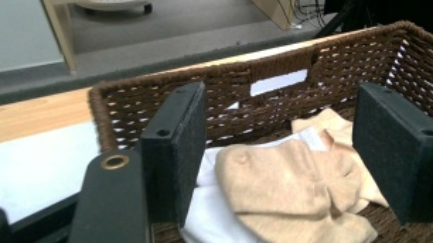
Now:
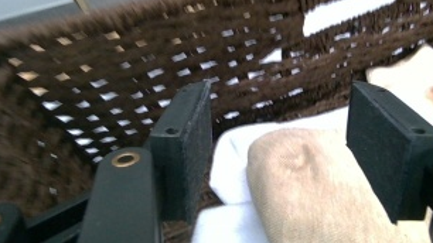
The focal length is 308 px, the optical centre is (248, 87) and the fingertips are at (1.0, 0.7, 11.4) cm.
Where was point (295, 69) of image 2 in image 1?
[245, 115]
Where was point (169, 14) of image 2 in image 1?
[183, 80]
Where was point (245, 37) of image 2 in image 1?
[218, 94]
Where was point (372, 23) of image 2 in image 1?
[291, 91]
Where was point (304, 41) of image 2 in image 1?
[251, 99]
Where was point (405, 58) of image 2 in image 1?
[315, 114]
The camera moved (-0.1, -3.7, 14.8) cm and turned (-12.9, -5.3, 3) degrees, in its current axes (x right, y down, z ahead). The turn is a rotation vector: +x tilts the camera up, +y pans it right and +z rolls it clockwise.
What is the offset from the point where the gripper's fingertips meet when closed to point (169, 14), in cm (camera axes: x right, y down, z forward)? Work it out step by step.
In image 1: (183, 80)
Lens distortion: small
Corrected for the turn = (183, 80) rotated by (12.9, 5.3, -3) degrees = (209, 12)
Shift in x = 209 - 169 = 40 px
Pixels from centre = 209 - 248 = -39 px
Depth = (focal length * move right - pixels from centre * move ahead) / shift = (308 * (-0.1) - (-39) * 14.8) / 40 = (-30.8 - (-577.2)) / 40 = 546.4 / 40 = 13.7 cm
Right of the camera = (x - centre x) * depth / focal length = (169 - 248) * 13.7 / 308 = -3.5 cm
Down from the camera = (y - centre y) * depth / focal length = (14 - 87) * 13.7 / 308 = -3.2 cm
Offset = (right, down, depth) - fingertips = (-3.5, -3.2, 13.7) - (1.0, 0.7, 11.4) = (-4.5, -3.9, 2.3) cm
Is that point where the fingertips would close? no
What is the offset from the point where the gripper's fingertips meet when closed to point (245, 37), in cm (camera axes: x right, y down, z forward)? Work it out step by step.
In image 1: (218, 94)
Lens distortion: small, but the parallax is too slight for a reliable depth
Depth by eye ~ 17.0 cm
Right of the camera = (x - centre x) * depth / focal length = (245 - 248) * 17.0 / 308 = -0.2 cm
Down from the camera = (y - centre y) * depth / focal length = (37 - 87) * 17.0 / 308 = -2.8 cm
Offset = (right, down, depth) - fingertips = (-0.2, -2.8, 17.0) - (1.0, 0.7, 11.4) = (-1.2, -3.5, 5.6) cm
Is that point where the fingertips would close? no
